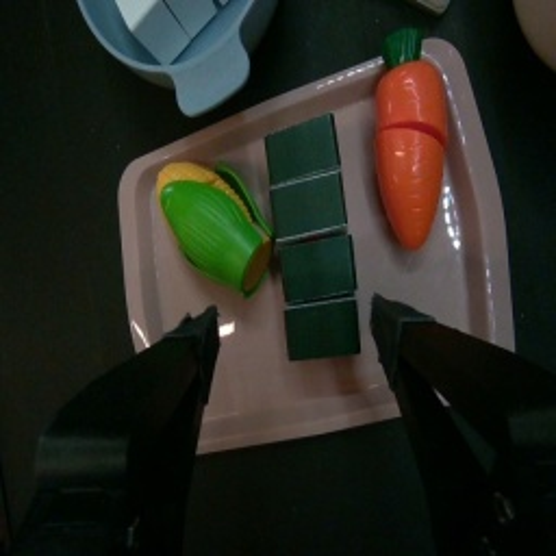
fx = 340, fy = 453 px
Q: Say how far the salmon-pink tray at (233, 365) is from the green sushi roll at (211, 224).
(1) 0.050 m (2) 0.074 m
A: (2) 0.074 m
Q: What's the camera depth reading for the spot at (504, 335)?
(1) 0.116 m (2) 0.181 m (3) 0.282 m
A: (2) 0.181 m
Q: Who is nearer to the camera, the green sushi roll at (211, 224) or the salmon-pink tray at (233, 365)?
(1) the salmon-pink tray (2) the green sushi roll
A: (2) the green sushi roll
